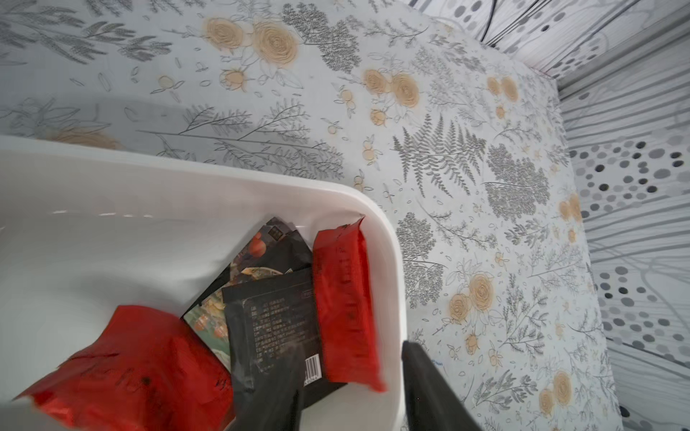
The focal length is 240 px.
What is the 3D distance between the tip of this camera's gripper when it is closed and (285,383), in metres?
0.03

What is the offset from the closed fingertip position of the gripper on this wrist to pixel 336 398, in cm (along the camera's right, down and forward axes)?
(-0.9, 7.8, 8.8)

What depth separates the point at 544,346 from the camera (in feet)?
1.08

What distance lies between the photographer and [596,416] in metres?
0.36

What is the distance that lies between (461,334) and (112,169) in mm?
313

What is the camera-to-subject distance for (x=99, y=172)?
114 mm

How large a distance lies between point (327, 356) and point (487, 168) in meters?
0.30

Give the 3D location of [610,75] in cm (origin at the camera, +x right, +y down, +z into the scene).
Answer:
(46.4, -23.6, 43.0)

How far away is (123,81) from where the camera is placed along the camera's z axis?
16.7 cm

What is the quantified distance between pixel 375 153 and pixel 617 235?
0.49m

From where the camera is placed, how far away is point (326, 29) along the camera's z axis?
0.25 meters

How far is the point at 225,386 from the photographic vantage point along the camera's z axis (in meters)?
0.14

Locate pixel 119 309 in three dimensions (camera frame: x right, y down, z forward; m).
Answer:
(-0.133, 0.050, 0.140)

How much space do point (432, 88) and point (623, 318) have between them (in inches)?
19.70

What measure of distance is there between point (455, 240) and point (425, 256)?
5.0cm

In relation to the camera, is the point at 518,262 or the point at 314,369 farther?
the point at 518,262

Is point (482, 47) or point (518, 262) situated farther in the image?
point (482, 47)

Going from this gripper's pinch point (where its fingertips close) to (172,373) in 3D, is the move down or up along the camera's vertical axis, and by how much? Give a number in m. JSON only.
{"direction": "down", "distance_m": 0.025}

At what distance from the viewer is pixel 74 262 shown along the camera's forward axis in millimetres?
140

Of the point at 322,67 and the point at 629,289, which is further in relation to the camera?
the point at 629,289

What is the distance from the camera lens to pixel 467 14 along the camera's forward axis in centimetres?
33.0

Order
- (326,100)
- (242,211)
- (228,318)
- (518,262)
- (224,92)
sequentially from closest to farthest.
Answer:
(228,318) → (242,211) → (224,92) → (326,100) → (518,262)

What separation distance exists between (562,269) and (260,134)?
0.47 m

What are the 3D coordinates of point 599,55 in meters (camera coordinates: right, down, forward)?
(0.416, -0.252, 0.401)

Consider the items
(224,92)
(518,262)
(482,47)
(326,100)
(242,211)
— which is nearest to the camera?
(242,211)

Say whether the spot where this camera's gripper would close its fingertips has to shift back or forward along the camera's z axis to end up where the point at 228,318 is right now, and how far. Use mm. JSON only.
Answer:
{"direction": "forward", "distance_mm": 53}

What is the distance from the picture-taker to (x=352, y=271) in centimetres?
16.9
